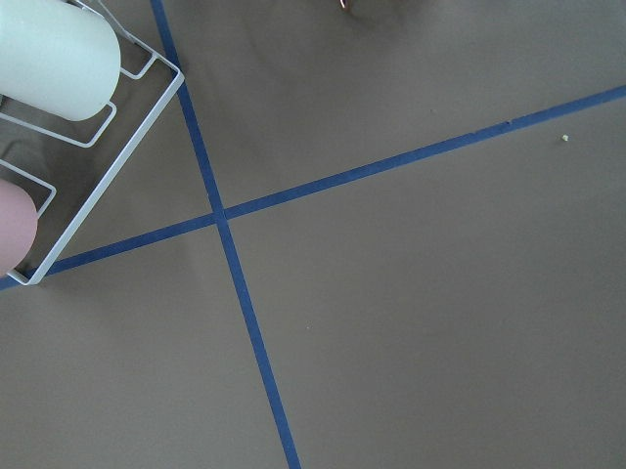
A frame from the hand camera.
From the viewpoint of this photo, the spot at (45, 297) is 40 cm away.
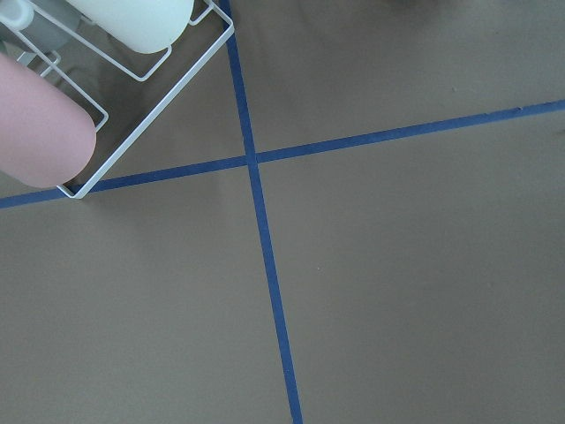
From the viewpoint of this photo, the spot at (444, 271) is 40 cm away.
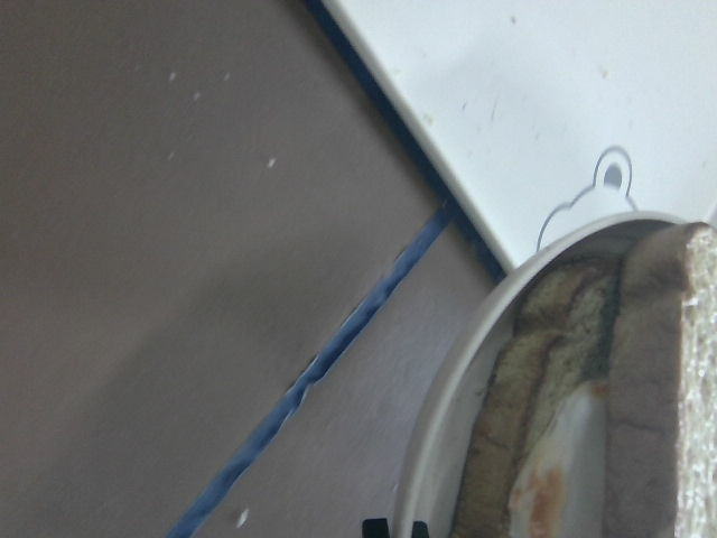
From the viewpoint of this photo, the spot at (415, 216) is 24 cm away.
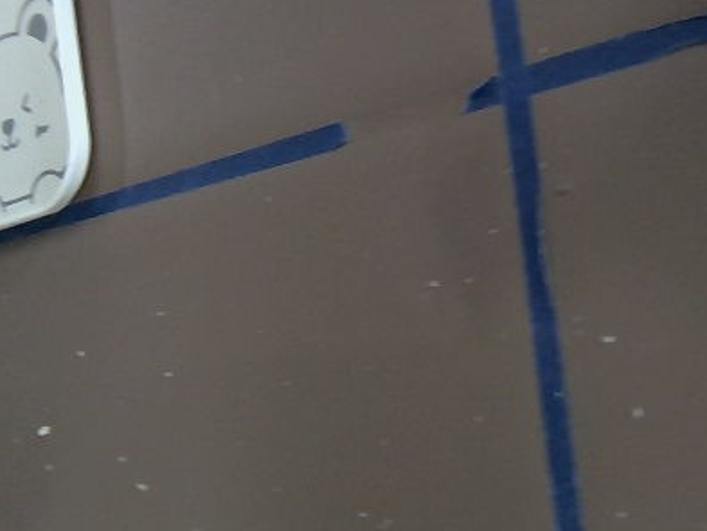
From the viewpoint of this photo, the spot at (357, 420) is 32 cm away.
